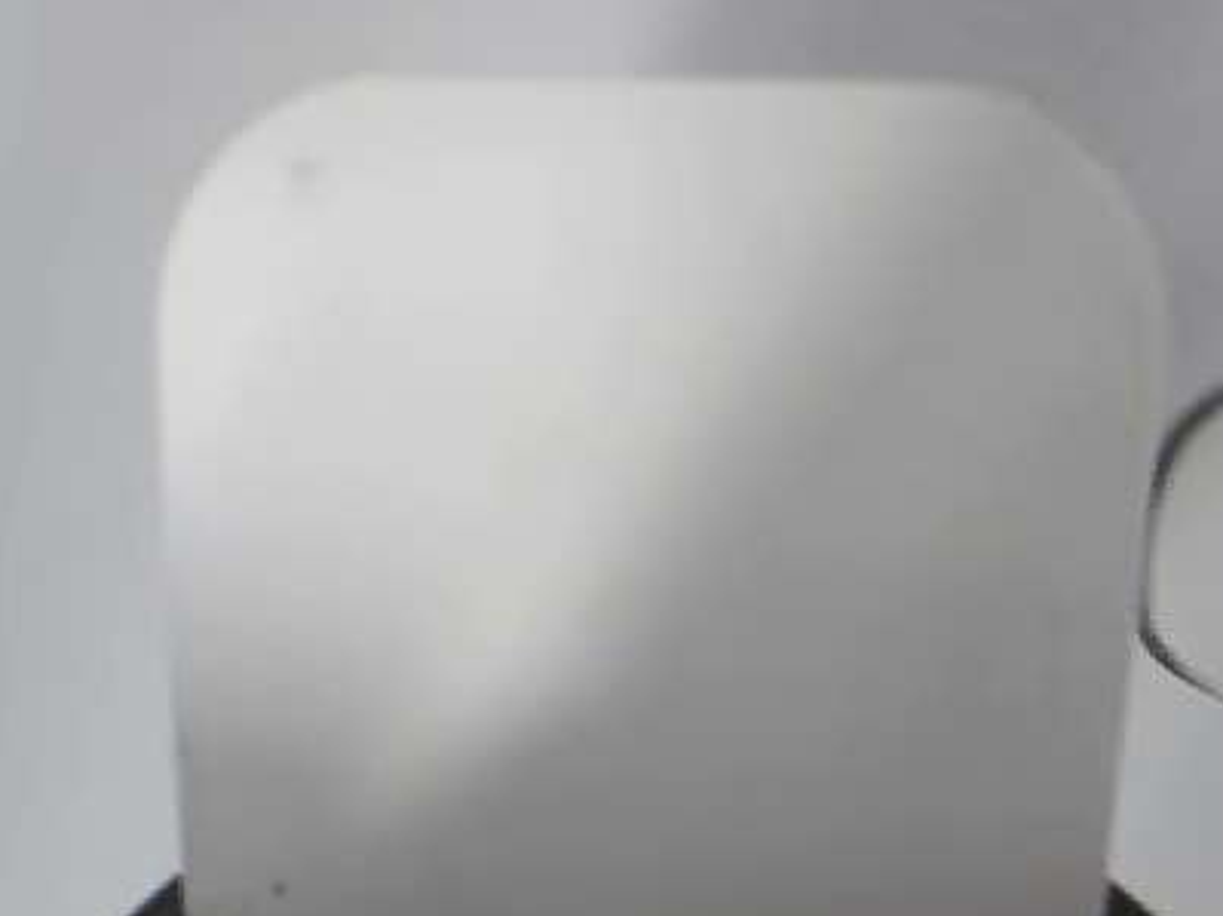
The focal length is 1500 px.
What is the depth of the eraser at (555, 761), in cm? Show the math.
Actual size ≈ 6.0 cm
Endpoints: (179, 761), (1117, 761)
Apparent size = 1117 - 179 = 938 px
Distance = focal length * actual size / apparent size = 1500 * 6.0 / 938 = 9.6 cm
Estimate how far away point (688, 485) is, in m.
0.091
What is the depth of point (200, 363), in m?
0.091
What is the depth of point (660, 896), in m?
0.097
